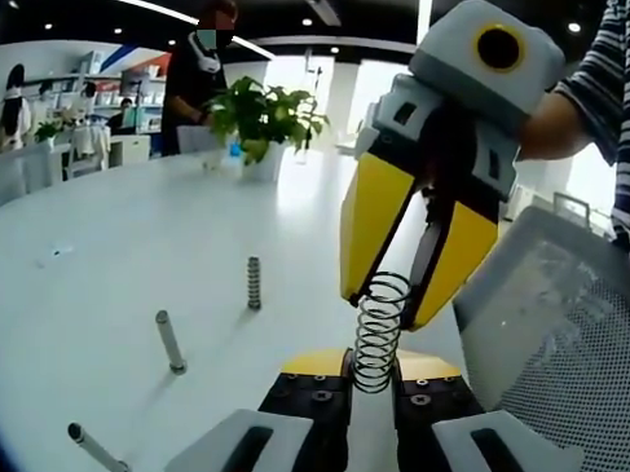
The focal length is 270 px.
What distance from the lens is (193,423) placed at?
0.487 ft

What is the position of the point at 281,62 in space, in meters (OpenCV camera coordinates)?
(-0.766, -3.245, 4.427)

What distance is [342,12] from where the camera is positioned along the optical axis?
9.865ft

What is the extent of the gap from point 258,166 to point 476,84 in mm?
744

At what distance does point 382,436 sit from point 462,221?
6.57 inches

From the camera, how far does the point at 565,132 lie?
0.203 meters

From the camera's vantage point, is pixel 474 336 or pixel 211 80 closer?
pixel 474 336

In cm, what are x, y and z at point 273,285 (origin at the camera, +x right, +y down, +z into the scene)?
(-5.2, 6.0, 33.2)

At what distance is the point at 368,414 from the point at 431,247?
15.8 centimetres

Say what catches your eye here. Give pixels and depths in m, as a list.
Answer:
- potted plant (261, 119): 0.739 m
- spring (254, 283): 0.267 m
- person (201, 67): 1.056 m

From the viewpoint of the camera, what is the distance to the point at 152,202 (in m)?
0.561

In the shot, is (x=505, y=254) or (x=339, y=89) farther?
(x=339, y=89)

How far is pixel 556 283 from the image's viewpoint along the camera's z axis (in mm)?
199

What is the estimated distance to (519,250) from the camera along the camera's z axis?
0.266 m

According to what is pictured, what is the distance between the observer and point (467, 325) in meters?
0.298

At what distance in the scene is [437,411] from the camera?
6.1 centimetres

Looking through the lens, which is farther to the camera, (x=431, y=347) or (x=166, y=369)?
(x=431, y=347)

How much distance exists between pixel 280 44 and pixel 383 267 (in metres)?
5.290
